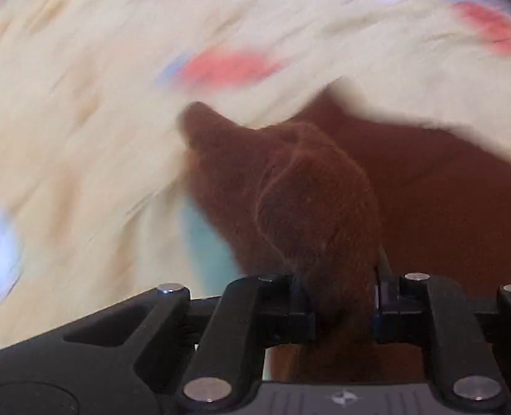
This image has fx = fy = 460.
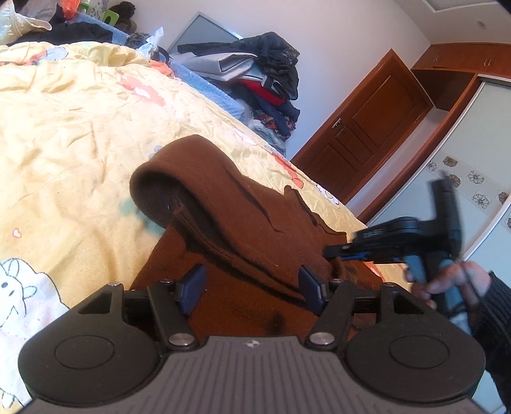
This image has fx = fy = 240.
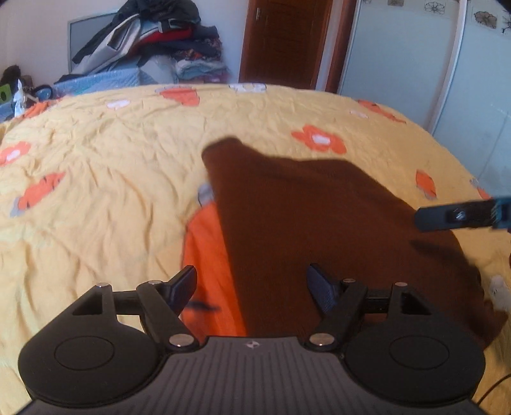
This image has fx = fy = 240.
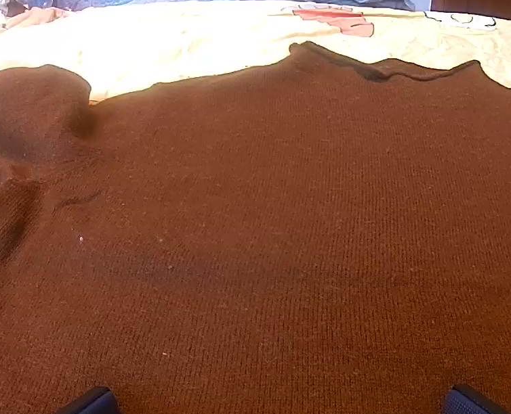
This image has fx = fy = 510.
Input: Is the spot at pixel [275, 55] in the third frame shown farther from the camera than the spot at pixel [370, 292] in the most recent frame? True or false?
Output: True.
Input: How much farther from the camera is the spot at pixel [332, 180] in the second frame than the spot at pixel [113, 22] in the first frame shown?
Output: 2214 millimetres.
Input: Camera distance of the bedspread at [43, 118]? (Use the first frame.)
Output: Approximately 282 millimetres.
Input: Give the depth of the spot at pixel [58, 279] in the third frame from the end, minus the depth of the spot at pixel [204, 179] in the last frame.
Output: -205 millimetres.
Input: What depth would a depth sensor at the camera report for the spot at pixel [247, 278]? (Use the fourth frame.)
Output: Approximately 217 millimetres.
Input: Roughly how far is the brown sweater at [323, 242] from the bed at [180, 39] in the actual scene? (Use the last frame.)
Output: Approximately 390 millimetres.
